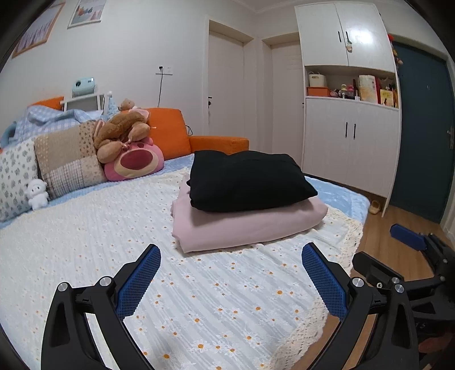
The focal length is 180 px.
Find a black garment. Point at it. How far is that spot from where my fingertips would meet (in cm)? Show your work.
Where the fingertips would meet: pixel (230, 241), depth ≈ 13.1 cm
Black garment: pixel (247, 180), depth ≈ 28.0 cm
Forward = object depth − fingertip depth = 28.0 − 13.1 = 14.9 cm
Right of the fingertips ≈ 2.7 cm
Down from the fingertips ≈ -6.0 cm
Straight-line distance = √(forward² + right² + down²) = √(14.9² + 2.7² + (-6.0)²) = 16.3 cm
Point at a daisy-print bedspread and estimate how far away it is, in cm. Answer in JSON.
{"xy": [241, 307], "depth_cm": 18.5}
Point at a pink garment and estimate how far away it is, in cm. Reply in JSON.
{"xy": [199, 230], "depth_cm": 27.5}
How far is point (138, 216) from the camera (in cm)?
38.9
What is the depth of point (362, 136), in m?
1.13
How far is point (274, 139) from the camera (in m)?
2.38
